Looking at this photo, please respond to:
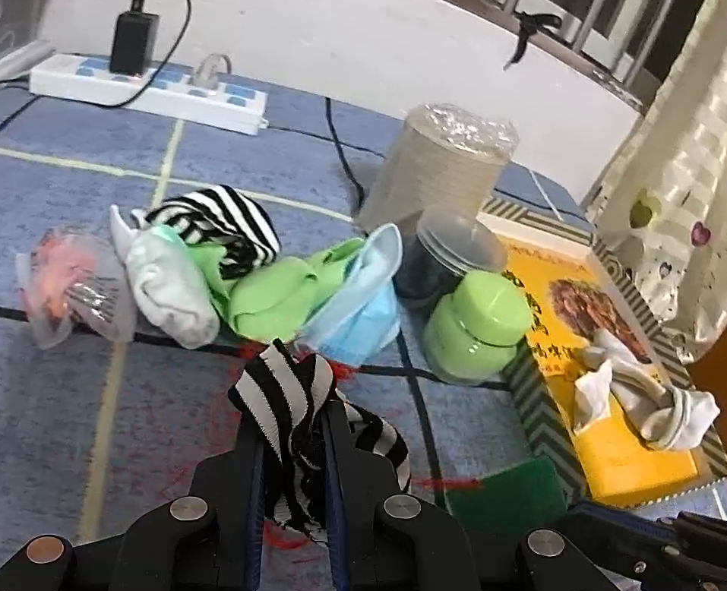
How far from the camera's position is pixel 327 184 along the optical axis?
40.8 cm

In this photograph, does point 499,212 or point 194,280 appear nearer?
point 194,280

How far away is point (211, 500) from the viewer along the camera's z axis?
3.09 inches

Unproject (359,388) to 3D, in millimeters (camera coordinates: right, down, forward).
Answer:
(-2, 53, 264)

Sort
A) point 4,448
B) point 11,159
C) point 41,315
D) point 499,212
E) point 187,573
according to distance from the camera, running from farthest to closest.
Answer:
1. point 499,212
2. point 11,159
3. point 41,315
4. point 4,448
5. point 187,573

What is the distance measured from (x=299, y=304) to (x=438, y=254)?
11.7cm

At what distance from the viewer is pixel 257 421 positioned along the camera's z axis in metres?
0.102

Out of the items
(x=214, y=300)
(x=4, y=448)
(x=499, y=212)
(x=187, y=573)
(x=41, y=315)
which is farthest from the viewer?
(x=499, y=212)

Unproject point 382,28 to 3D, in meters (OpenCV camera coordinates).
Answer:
(0.041, -0.385, 0.602)

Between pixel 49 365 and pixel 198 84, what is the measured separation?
354 millimetres

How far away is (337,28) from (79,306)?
1.858 ft

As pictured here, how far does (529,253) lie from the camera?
0.481 metres

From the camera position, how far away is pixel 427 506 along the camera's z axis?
0.079 m

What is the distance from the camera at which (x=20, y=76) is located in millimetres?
378

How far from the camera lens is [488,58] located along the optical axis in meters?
0.647

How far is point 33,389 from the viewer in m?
0.177

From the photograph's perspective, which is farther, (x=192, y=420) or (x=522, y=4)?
(x=522, y=4)

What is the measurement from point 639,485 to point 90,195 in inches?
18.20

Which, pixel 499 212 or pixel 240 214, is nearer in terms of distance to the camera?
pixel 240 214

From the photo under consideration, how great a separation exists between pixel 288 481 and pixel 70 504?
121 mm

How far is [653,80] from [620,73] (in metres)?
0.080

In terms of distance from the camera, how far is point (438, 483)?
23.6cm

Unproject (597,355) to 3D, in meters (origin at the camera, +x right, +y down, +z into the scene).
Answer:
(0.196, 0.048, 0.353)
